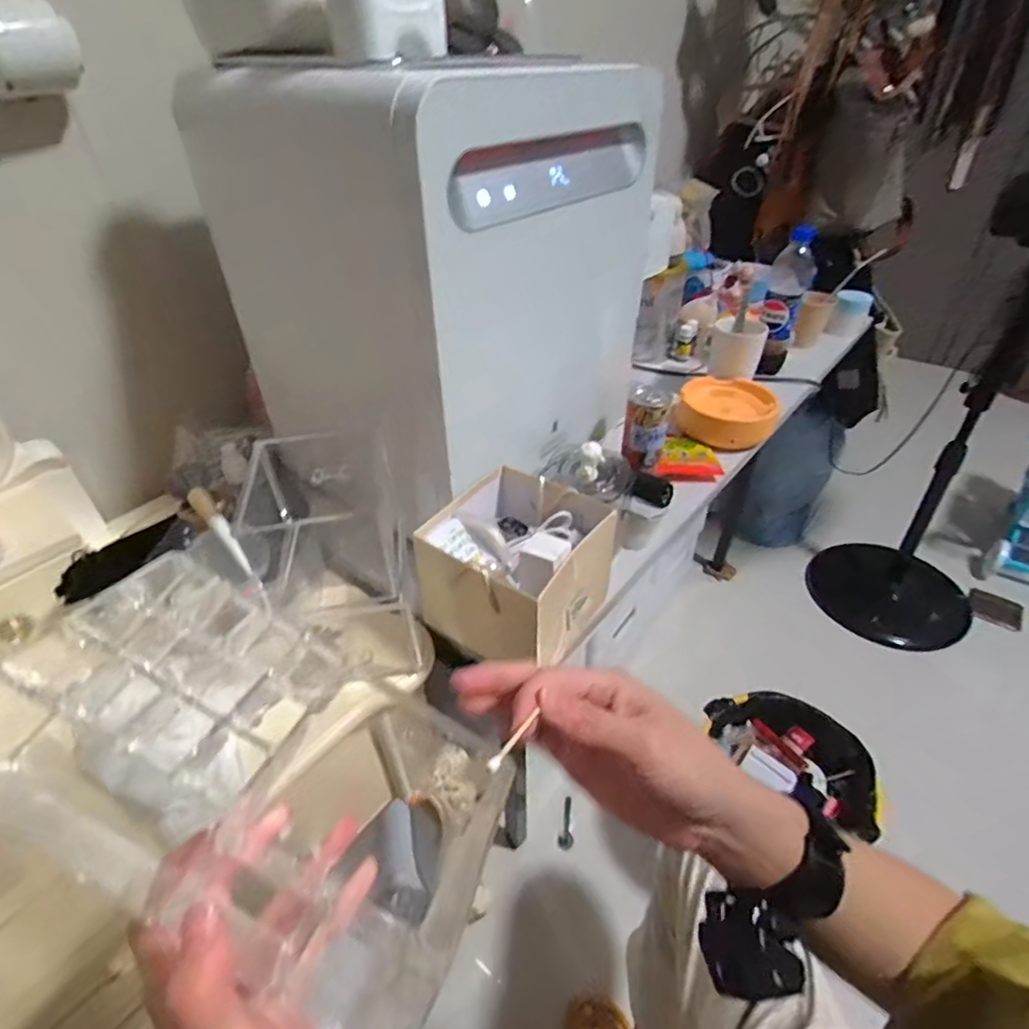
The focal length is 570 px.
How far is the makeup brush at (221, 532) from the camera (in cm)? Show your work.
Edge pixels: (192, 489), (253, 576)
Actual size across the view ≈ 10.6 cm
Size in pixels = √((253 - 192)² + (576 - 489)²) = 106 px
Depth = focal length · actual size / size in pixels = 570 · 10.6 / 106 = 57.0 cm
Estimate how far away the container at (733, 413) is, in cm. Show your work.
Edge pixels: (673, 412), (781, 412)
Actual size across the view ≈ 15.7 cm
Size in pixels = 781 - 673 = 108 px
Depth = focal length · actual size / size in pixels = 570 · 15.7 / 108 = 82.9 cm
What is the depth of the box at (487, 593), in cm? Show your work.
Edge pixels: (412, 549), (616, 549)
Actual size across the view ≈ 19.6 cm
Size in pixels = 616 - 412 = 204 px
Depth = focal length · actual size / size in pixels = 570 · 19.6 / 204 = 54.8 cm
